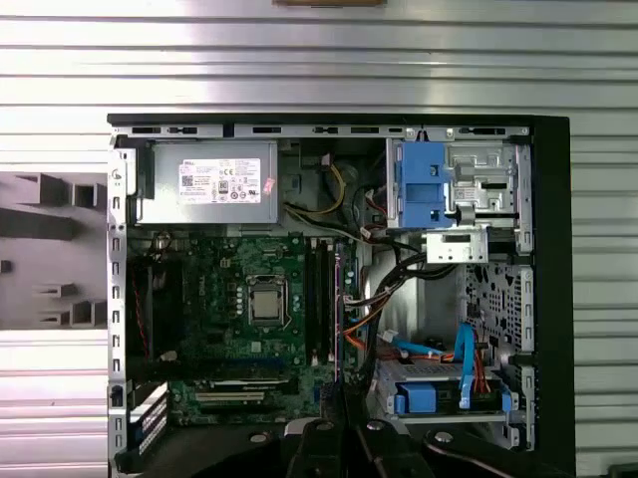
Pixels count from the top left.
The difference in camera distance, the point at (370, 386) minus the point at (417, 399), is 8.7 cm.
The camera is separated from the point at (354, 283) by 52.2 cm.
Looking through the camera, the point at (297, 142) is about 39.7 cm away.
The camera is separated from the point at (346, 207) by 53.4 cm.
